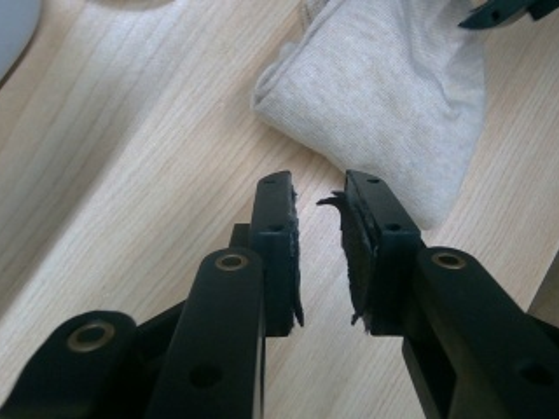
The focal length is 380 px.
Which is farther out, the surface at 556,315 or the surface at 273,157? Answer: The surface at 556,315
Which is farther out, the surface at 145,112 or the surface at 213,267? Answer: The surface at 145,112
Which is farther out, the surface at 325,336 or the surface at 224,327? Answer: The surface at 325,336
